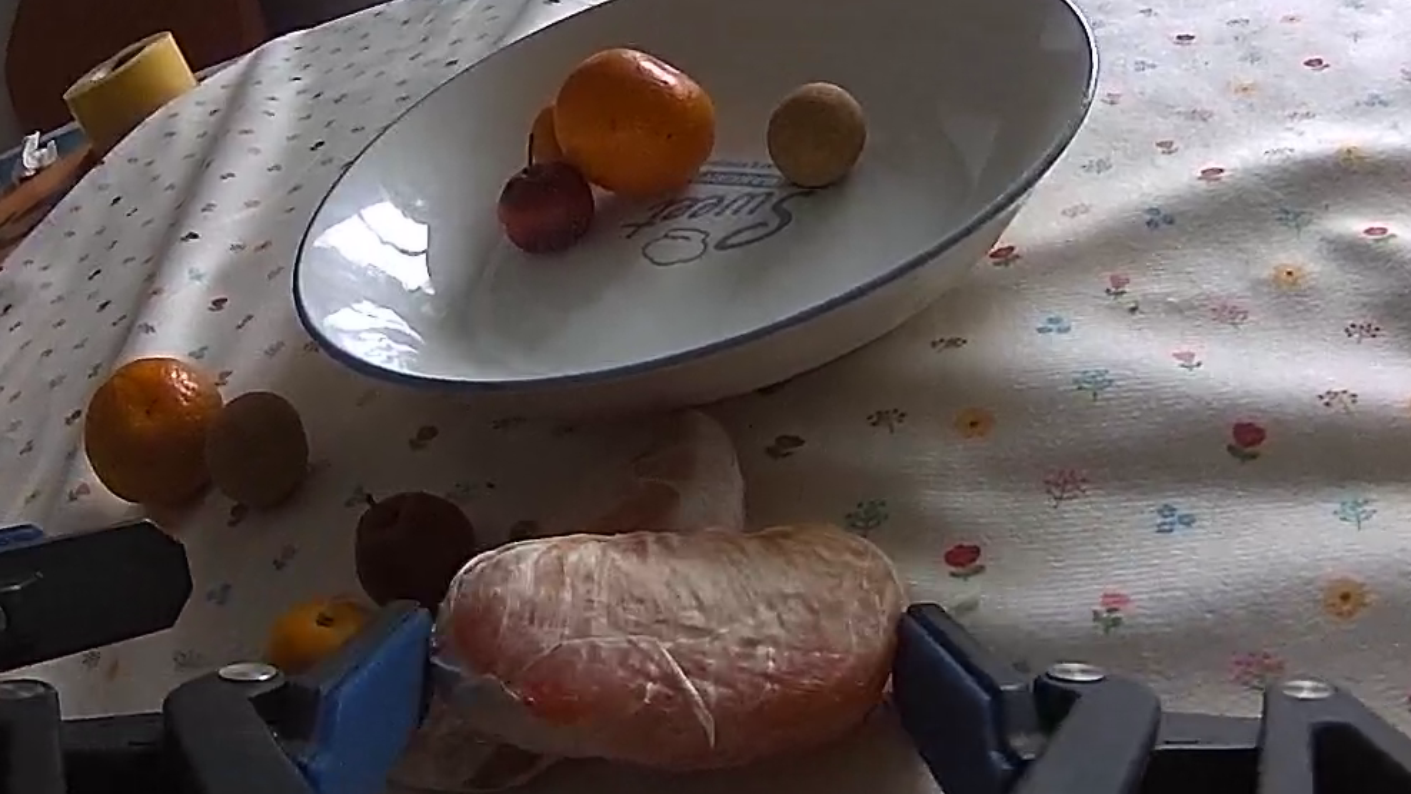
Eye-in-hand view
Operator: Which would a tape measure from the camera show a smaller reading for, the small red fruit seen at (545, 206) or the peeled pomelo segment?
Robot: the peeled pomelo segment
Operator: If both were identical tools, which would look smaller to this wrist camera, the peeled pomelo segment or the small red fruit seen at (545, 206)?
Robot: the small red fruit
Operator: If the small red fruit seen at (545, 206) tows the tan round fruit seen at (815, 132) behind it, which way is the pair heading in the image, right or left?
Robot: left
